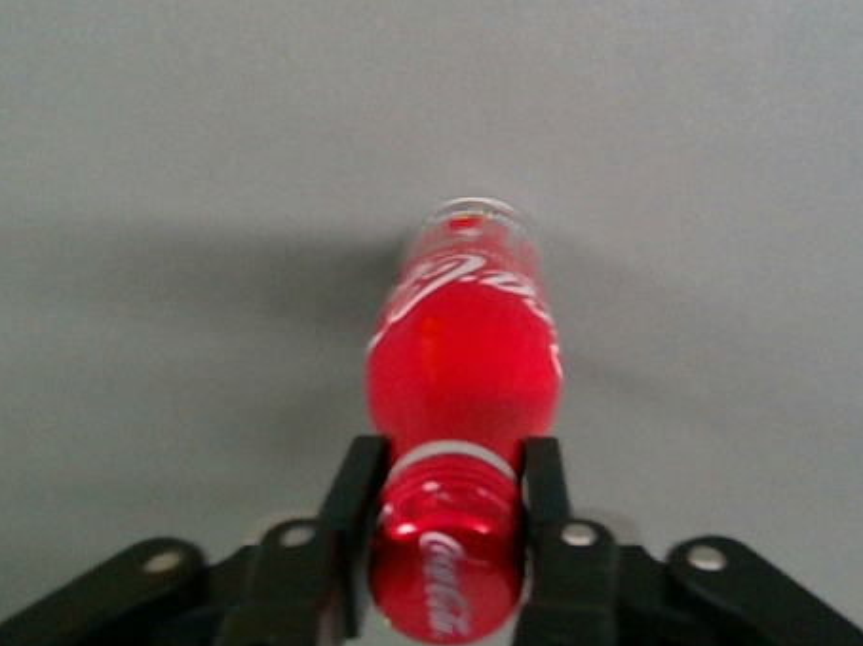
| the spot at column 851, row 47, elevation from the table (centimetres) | 0.0 |
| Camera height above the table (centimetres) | 28.2 |
